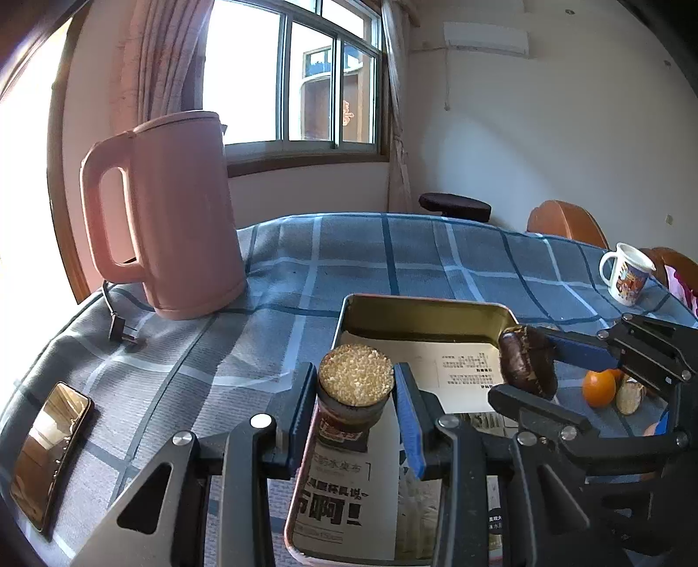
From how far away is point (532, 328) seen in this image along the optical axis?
111mm

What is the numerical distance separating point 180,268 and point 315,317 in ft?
0.523

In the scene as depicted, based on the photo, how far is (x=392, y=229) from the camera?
0.395m

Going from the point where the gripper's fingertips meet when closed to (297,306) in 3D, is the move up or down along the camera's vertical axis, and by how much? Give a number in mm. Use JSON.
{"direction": "up", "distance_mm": 29}

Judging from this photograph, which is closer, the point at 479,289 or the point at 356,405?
the point at 356,405

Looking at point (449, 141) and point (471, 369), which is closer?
point (471, 369)

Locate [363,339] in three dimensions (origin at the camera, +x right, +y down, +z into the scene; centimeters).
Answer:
(1.1, 3.6, 24.1)

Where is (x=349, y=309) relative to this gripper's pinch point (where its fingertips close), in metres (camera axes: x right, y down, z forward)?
(-0.001, -0.027, 0.097)

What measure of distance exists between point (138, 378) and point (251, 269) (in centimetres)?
22.4

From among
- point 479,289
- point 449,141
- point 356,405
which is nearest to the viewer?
point 356,405

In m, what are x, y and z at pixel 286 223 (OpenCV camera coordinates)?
(-0.100, -0.119, 0.396)

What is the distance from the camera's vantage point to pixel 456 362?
21.8 centimetres

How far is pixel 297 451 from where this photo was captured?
2.86 inches

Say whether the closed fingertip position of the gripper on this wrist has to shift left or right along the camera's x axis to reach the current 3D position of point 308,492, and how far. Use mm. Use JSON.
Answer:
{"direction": "left", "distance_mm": 23}

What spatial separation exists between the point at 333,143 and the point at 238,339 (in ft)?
5.876

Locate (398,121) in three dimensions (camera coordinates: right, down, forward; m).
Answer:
(0.412, -1.586, 1.960)

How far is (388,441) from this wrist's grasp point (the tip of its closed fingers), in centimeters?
6.7

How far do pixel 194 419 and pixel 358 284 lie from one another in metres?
0.241

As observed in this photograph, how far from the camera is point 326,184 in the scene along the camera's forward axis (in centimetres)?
159.1

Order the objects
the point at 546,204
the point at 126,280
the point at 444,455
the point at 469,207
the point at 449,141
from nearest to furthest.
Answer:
the point at 444,455
the point at 126,280
the point at 546,204
the point at 469,207
the point at 449,141

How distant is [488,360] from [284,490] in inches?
7.69

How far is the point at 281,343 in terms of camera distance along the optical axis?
238 mm

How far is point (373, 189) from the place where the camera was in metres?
2.126

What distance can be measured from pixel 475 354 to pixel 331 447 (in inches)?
6.02

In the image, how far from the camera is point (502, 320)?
21.4cm

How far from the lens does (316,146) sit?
146.8cm

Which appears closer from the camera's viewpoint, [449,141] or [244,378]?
[244,378]
